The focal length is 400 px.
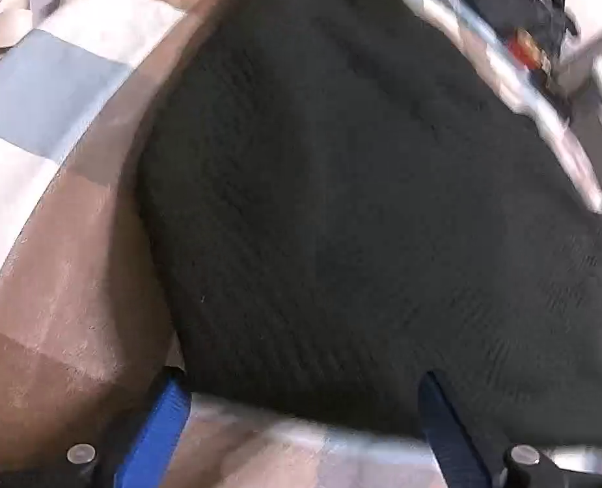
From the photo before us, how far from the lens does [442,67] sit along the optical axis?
1.051 feet

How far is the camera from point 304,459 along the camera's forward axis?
14.4cm

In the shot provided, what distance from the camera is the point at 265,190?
0.167 meters

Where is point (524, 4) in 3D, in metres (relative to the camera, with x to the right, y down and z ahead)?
(0.719, -0.799, 0.987)

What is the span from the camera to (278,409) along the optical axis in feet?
0.454

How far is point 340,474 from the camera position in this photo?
148mm

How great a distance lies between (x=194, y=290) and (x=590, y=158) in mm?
1195

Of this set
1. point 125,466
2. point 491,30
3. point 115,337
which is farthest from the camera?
point 491,30

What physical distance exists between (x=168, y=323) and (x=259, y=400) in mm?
44

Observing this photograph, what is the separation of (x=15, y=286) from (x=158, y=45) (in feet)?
0.506

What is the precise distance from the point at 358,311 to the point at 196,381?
72mm

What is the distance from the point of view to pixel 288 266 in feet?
0.512

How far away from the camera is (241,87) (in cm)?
18.7

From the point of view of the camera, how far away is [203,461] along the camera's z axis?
12.4cm

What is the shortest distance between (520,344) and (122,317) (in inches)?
8.73

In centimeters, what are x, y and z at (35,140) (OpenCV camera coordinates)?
(-11.3, -4.6, 14.0)

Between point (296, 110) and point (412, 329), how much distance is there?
11.9 centimetres

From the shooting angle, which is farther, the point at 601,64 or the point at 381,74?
the point at 601,64

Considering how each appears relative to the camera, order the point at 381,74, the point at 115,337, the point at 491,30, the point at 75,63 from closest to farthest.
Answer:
the point at 115,337
the point at 75,63
the point at 381,74
the point at 491,30

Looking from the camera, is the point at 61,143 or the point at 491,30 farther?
the point at 491,30

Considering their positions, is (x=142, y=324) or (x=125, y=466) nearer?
(x=125, y=466)

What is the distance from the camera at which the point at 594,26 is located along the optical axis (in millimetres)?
2104

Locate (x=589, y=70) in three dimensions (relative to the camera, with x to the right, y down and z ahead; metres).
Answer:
(2.149, -1.351, 2.225)
